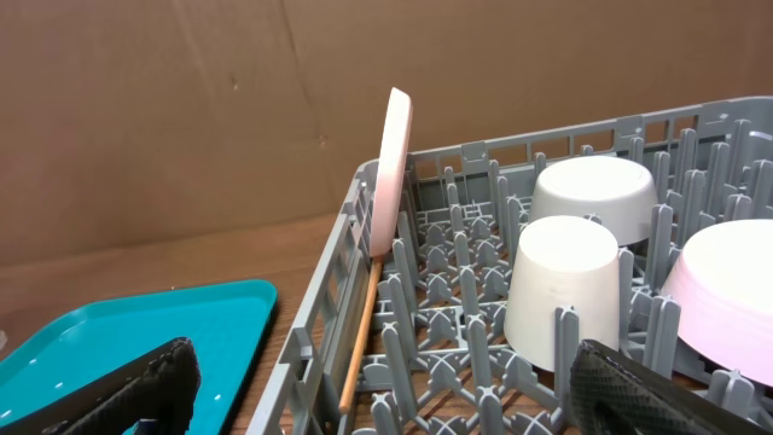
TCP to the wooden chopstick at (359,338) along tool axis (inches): 6.8
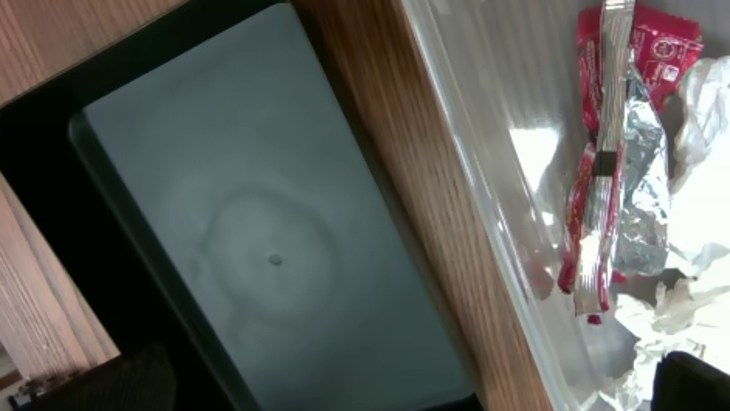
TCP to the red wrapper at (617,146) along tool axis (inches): 4.3
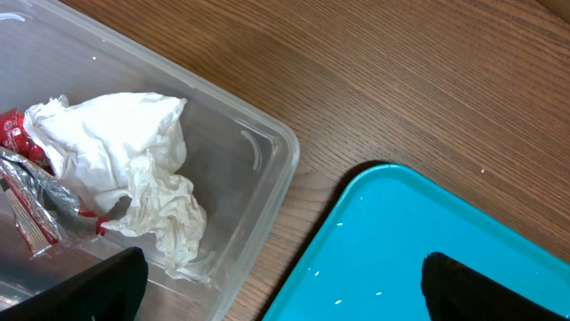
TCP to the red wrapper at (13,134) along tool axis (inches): 5.7
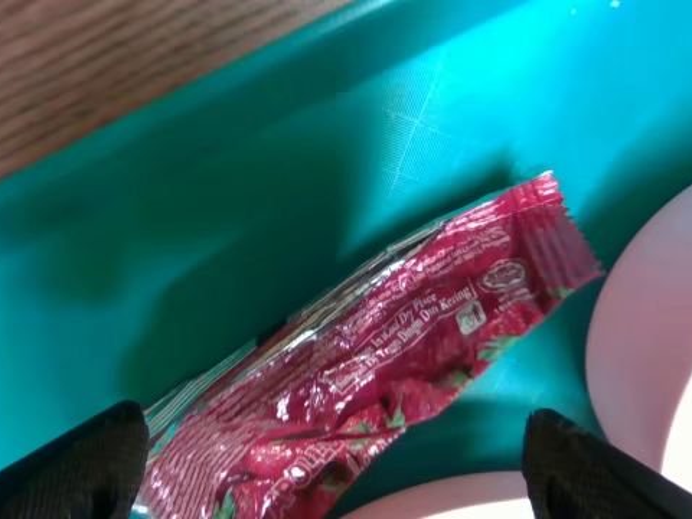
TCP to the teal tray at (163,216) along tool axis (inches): 1.5
